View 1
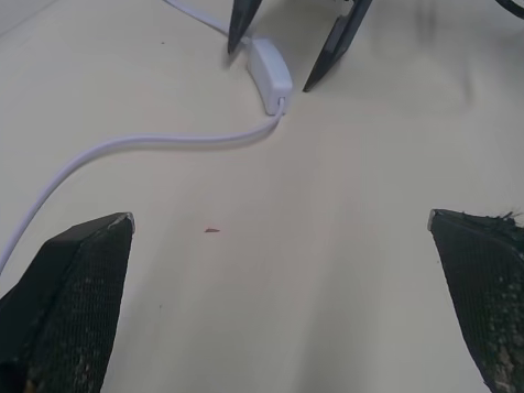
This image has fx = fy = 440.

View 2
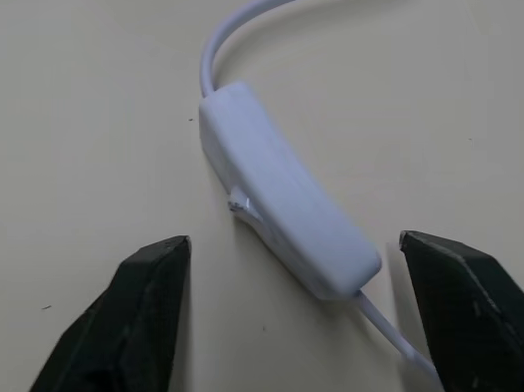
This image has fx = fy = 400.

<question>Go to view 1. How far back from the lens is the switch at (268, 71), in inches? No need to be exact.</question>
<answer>11 in</answer>
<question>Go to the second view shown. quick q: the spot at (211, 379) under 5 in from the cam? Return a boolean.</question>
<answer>True</answer>
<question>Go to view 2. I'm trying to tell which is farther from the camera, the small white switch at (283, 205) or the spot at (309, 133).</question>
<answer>The spot at (309, 133)</answer>
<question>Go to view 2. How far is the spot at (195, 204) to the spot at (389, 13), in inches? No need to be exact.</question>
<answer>4 in</answer>
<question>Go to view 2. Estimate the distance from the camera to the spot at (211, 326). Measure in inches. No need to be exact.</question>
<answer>4 in</answer>
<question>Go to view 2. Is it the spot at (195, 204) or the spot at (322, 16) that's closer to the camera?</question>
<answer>The spot at (195, 204)</answer>
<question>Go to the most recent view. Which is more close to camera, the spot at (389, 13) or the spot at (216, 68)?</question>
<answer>The spot at (216, 68)</answer>
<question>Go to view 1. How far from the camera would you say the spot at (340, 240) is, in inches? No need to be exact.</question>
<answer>8 in</answer>
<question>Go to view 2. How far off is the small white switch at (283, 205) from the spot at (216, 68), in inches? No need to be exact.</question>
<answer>2 in</answer>
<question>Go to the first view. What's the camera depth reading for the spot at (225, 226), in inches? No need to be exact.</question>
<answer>8 in</answer>
